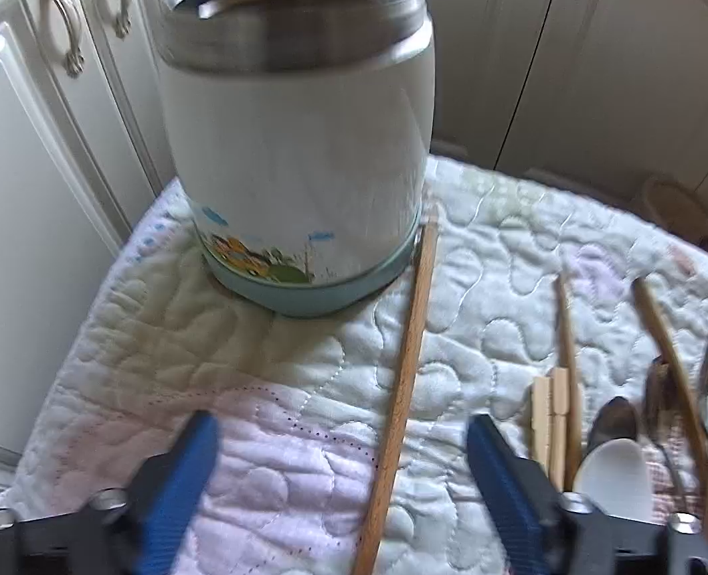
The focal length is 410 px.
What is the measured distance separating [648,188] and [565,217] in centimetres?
66.1

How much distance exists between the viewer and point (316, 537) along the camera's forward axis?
0.129 meters

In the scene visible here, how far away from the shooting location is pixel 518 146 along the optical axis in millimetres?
776

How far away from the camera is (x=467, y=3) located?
0.554 metres

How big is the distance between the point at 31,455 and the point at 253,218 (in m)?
0.151

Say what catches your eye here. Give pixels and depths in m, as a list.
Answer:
- white steel-rimmed jar (300, 150): 0.110 m

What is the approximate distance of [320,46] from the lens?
0.291 ft

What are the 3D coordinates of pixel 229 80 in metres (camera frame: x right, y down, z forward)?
(-0.031, -0.053, 0.092)

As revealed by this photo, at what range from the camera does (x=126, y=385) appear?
0.156 meters

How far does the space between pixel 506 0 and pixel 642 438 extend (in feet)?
2.205

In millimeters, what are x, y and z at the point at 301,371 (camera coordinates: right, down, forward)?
(-21, 34, 165)

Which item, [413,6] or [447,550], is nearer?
[413,6]

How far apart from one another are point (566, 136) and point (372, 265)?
75.0cm

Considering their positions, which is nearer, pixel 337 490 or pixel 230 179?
pixel 230 179

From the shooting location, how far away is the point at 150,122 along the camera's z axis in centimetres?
40.9

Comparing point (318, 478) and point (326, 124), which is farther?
point (318, 478)

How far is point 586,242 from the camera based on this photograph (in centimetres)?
20.6

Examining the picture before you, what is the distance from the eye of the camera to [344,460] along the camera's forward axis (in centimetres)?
14.6
